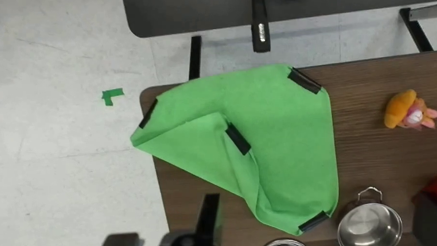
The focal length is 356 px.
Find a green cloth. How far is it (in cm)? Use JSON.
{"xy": [284, 132], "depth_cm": 51.4}
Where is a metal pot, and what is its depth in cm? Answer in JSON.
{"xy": [370, 231], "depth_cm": 57.4}
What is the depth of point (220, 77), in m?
0.497
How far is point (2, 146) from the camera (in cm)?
131.2
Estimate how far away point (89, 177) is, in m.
1.348
